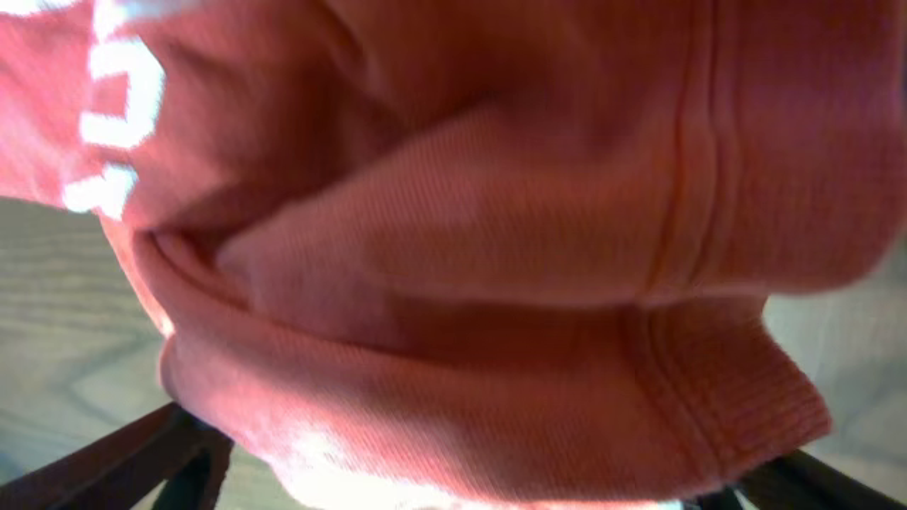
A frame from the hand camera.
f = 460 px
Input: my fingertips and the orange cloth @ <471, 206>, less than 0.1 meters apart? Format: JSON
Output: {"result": true}
